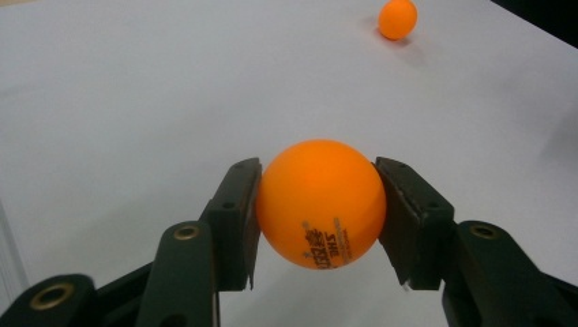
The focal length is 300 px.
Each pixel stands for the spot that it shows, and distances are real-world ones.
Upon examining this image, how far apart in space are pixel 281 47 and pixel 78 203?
21.4 cm

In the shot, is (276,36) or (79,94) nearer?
(79,94)

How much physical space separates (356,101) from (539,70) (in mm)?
259

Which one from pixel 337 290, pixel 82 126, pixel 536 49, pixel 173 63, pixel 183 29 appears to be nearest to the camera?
pixel 337 290

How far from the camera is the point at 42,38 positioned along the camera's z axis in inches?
9.52

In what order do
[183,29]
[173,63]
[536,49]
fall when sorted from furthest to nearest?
[536,49] → [183,29] → [173,63]

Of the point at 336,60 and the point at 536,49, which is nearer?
the point at 336,60

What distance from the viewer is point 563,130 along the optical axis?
11.57 inches

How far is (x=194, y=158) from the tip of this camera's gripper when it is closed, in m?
0.12

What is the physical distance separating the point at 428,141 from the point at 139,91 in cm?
23.8

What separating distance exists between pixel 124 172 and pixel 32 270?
0.223 feet

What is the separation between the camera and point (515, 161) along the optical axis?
0.26 meters

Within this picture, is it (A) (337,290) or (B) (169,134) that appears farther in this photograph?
(B) (169,134)

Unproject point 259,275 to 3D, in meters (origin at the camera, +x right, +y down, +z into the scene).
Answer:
(-0.017, 0.064, 0.168)

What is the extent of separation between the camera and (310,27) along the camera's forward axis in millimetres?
316

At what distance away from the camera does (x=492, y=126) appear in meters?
0.28

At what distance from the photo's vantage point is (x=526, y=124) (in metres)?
0.29

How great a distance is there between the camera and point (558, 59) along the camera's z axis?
37.2cm

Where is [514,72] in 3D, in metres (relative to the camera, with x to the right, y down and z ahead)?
(0.258, -0.104, 0.337)

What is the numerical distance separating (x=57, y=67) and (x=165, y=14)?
0.11 meters

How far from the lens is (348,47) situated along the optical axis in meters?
0.31

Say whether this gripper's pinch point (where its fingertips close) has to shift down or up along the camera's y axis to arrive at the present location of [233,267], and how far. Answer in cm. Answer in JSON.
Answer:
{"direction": "down", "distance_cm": 1.9}

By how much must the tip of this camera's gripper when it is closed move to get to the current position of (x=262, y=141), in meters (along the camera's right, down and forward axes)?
(-0.030, -0.024, 0.108)

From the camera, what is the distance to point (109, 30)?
0.26 metres

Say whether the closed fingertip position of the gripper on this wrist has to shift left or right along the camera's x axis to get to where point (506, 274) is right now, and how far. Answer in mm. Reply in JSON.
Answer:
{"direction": "right", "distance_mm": 30}

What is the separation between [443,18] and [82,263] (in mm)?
452

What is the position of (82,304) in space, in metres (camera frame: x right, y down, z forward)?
(-0.037, 0.025, 0.052)
